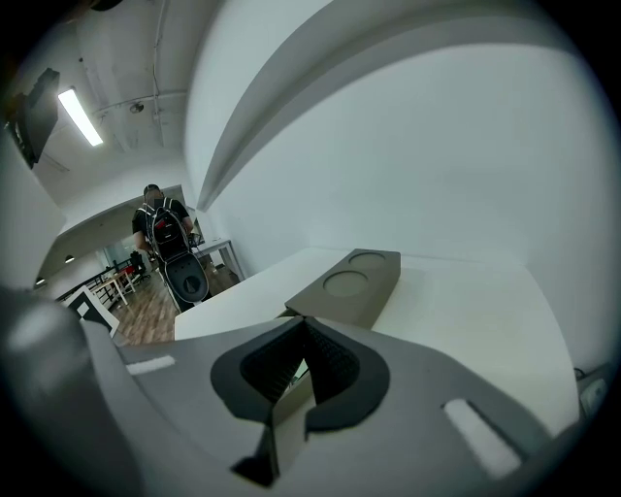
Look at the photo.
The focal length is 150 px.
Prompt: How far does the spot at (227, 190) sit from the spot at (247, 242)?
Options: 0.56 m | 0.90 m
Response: 0.56 m

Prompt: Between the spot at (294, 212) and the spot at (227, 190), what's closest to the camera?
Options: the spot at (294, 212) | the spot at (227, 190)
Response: the spot at (294, 212)

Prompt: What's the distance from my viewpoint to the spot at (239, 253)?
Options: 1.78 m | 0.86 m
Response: 1.78 m

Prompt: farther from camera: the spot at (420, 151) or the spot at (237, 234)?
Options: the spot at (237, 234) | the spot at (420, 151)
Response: the spot at (237, 234)

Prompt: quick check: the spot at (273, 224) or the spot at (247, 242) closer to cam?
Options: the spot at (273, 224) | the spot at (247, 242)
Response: the spot at (273, 224)

